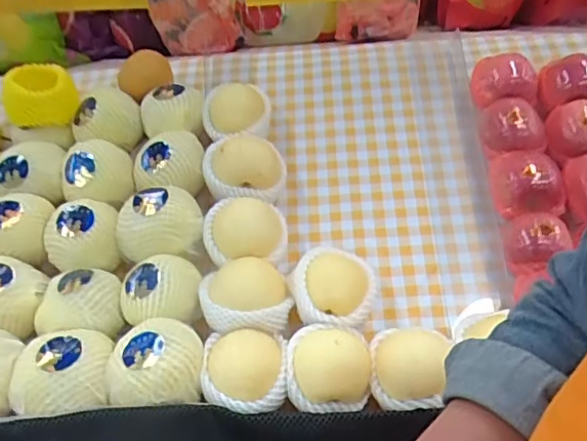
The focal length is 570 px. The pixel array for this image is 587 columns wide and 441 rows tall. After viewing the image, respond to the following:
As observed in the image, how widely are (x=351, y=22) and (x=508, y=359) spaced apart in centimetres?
87.8

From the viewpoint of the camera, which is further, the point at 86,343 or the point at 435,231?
the point at 435,231

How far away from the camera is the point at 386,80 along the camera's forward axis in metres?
0.946

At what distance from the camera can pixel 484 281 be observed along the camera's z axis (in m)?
0.747

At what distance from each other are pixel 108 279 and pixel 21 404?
175 millimetres

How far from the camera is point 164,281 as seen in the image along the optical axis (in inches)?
27.28

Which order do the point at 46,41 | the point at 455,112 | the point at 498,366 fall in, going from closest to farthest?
the point at 498,366
the point at 455,112
the point at 46,41

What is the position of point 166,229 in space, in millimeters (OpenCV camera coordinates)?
(-163, 11, 729)

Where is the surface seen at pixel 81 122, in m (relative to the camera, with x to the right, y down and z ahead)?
(-0.323, -0.149, 0.864)

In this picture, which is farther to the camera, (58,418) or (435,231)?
(435,231)

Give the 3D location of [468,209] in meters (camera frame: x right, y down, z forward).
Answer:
(0.243, -0.015, 0.804)

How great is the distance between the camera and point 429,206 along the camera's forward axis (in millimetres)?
811

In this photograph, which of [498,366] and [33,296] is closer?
[498,366]

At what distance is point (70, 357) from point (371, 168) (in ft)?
1.584

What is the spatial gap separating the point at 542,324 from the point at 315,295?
1.093 feet

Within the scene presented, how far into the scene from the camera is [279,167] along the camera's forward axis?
0.824m

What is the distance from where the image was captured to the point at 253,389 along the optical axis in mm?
619

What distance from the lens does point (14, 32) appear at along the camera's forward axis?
1.155 meters

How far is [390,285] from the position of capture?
29.74 inches

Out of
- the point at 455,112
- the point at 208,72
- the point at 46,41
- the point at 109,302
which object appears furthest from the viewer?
the point at 46,41

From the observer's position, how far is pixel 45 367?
2.045 ft

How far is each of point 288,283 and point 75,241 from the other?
282 mm

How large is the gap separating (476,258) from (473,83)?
0.861 feet
